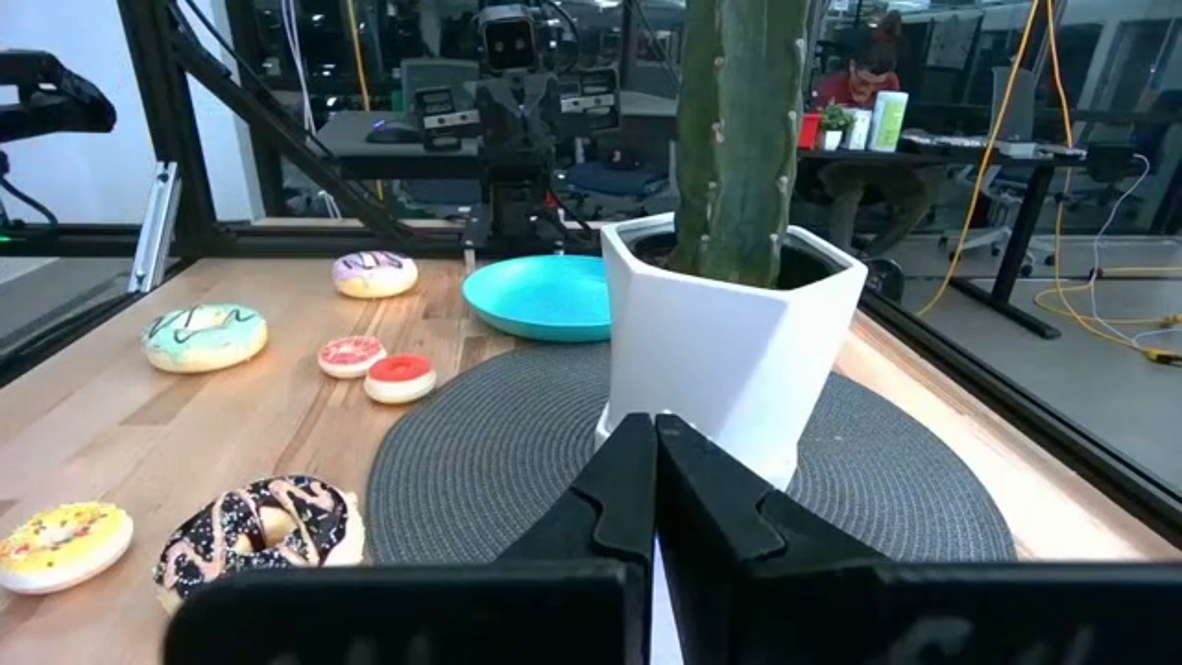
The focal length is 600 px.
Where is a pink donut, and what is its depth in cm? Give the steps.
Location: (372, 274)
Edges: (333, 275), (416, 275)
Span in the image = 416 − 333 = 83 px
Actual span ≈ 8.2 cm
Distance from the camera = focal length × actual span ÷ span in the image = 600 × 8.2 ÷ 83 = 59.3 cm
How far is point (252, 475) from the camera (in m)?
0.354
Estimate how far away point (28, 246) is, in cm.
67.4
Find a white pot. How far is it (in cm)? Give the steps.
Location: (724, 348)
Edges: (612, 314), (830, 368)
Span in the image = √((830 − 612)² + (368 − 314)²) = 225 px
Actual span ≈ 11.9 cm
Distance from the camera = focal length × actual span ÷ span in the image = 600 × 11.9 ÷ 225 = 31.7 cm
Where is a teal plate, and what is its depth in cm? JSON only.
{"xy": [536, 296], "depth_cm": 61.0}
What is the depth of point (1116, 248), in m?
3.404
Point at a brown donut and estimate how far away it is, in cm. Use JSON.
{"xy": [281, 523], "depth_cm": 28.4}
